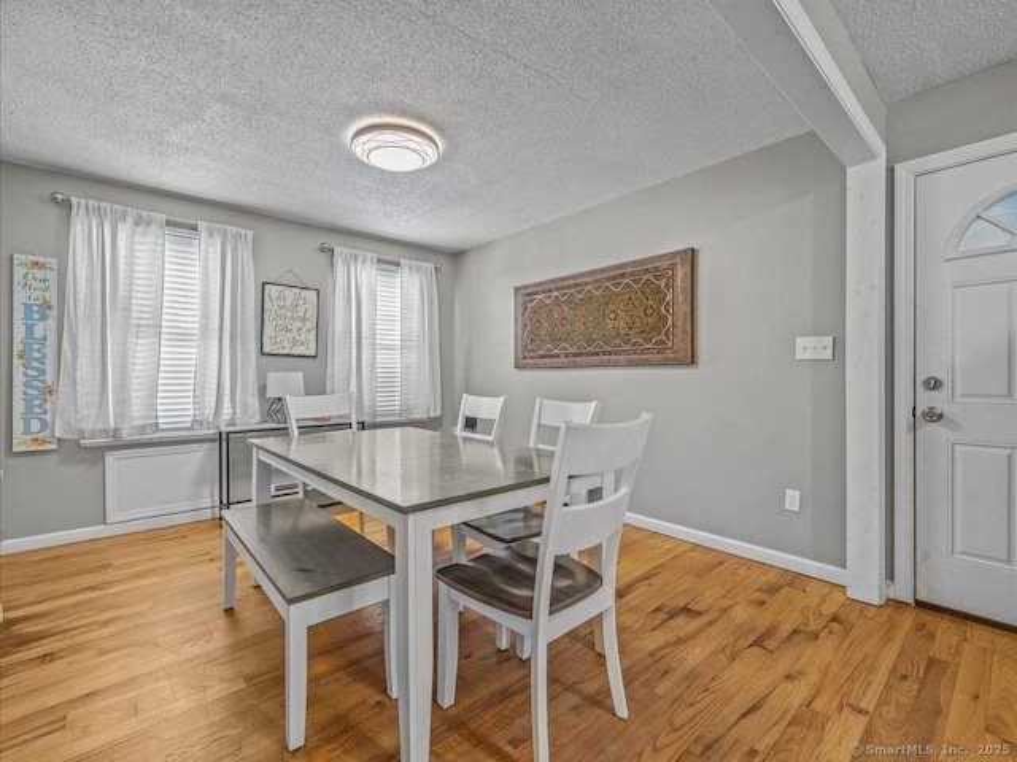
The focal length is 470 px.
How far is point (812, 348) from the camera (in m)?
2.485
